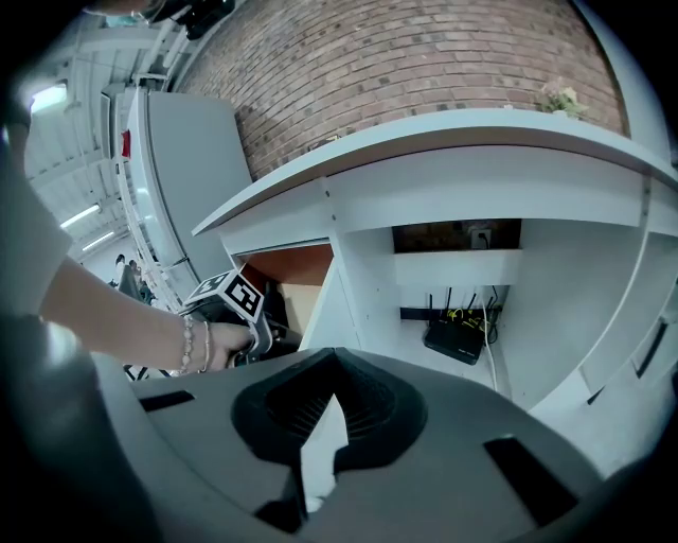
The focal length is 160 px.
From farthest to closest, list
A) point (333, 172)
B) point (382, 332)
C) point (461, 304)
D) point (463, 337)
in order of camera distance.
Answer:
point (461, 304) > point (463, 337) > point (382, 332) > point (333, 172)

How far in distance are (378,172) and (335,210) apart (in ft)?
0.236

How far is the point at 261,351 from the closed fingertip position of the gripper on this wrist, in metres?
0.146

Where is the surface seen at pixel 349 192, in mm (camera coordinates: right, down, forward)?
(13, -94, 181)

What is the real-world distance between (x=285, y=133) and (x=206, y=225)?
74.0cm

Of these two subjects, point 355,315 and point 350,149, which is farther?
point 355,315

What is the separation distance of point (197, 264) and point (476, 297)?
128.0cm

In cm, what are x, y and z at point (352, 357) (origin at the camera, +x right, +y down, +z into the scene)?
(0.9, 5.4, 9.2)

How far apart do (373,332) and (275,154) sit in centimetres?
95.5

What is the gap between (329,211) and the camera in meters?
0.200

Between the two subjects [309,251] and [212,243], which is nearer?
[309,251]

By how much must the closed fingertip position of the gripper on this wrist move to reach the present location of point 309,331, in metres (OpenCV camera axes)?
(-0.029, 0.024, 0.088)

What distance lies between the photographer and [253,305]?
21.1 cm

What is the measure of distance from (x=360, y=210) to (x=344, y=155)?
0.086m

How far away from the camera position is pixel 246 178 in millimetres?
755

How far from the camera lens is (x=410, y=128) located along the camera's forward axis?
7.6cm

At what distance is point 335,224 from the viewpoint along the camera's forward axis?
0.208 m

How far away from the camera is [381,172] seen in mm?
154

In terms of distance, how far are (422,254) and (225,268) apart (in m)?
0.872

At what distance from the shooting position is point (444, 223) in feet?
1.859

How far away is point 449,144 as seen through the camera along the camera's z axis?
10.4 cm

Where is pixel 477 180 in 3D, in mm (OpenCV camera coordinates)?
(137, -89, 116)

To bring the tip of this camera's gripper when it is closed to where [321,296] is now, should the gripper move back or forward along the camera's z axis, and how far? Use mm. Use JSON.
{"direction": "forward", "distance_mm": 116}

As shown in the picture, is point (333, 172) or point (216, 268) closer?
point (333, 172)

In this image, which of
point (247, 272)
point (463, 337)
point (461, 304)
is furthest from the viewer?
point (461, 304)

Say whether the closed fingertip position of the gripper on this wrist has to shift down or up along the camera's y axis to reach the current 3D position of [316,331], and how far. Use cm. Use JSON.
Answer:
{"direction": "down", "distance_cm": 2.6}

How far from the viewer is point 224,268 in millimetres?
666
